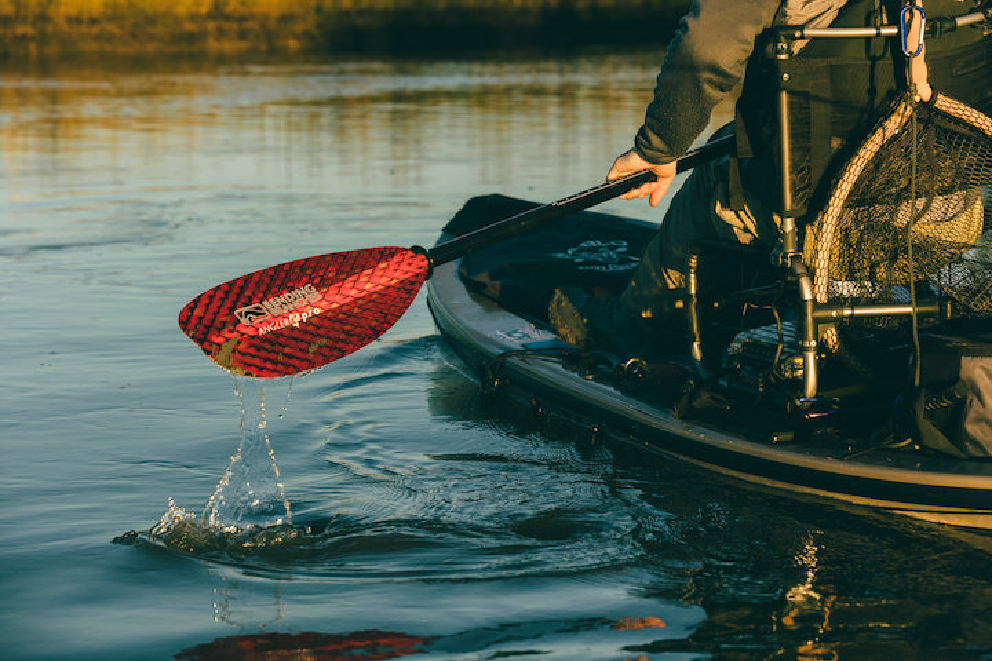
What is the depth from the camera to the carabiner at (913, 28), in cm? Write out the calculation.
Opposite edges: (913, 3), (911, 57)
True size across the line of sight ≈ 14.4 cm
Size in pixels = sqrt((913 - 911)^2 + (57 - 3)^2) = 54 px
Focal length ≈ 1310 px
Depth = focal length * true size / size in pixels = 1310 * 14.4 / 54 = 349.3 cm
